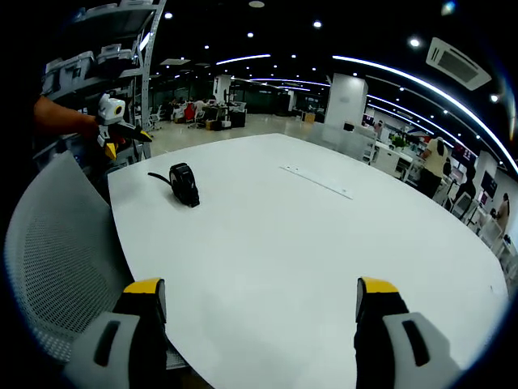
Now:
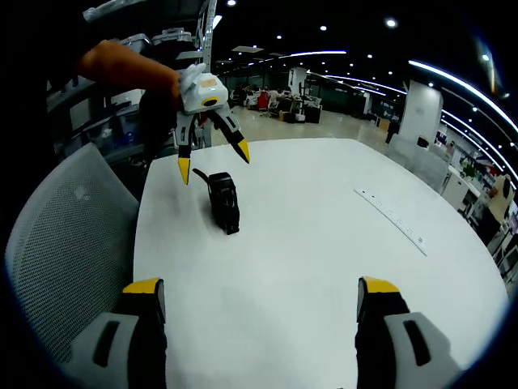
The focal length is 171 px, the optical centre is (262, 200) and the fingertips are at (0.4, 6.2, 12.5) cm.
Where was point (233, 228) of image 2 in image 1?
[195, 201]
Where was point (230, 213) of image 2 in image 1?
[191, 192]
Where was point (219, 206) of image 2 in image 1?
[181, 188]
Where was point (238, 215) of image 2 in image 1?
[197, 192]
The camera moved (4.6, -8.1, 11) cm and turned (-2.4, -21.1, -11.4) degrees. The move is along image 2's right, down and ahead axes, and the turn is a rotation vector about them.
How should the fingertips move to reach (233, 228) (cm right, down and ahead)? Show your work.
Match in image 1: (195, 201)
Lens distortion: small
Without the rotation = (195, 201) rotated by (2.4, 21.1, 11.4) degrees = (262, 188)
Shift in y = 188 - 228 = -40 px
Pixels from centre = 188 - 200 = -12 px
Depth = (focal length * move down - pixels from centre * move ahead) / shift = (171 * (-8.1) - (-12) * 11) / (-40) = (-1385.1 - (-132)) / (-40) = -1253.1 / (-40) = 31.3 cm
Right of the camera = (x - centre x) * depth / focal length = (233 - 262) * 31.3 / 171 = -5.3 cm
Down from the camera = (y - centre y) * depth / focal length = (228 - 200) * 31.3 / 171 = 5.1 cm
Offset = (right, down, depth) - fingertips = (-5.3, 5.1, 31.3) - (0.4, 6.2, 12.5) = (-5.7, -1.1, 18.8) cm
Is that point where the fingertips would close? no
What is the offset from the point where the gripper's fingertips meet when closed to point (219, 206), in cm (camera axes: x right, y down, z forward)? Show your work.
Match in image 1: (181, 188)
Lens distortion: too large to triangulate
Depth by eye: about 29.6 cm
Right of the camera = (x - centre x) * depth / focal length = (219 - 262) * 29.6 / 171 = -7.4 cm
Down from the camera = (y - centre y) * depth / focal length = (206 - 200) * 29.6 / 171 = 1.0 cm
Offset = (right, down, depth) - fingertips = (-7.4, 1.0, 29.6) - (0.4, 6.2, 12.5) = (-7.8, -5.2, 17.1) cm
Is that point where the fingertips would close? no
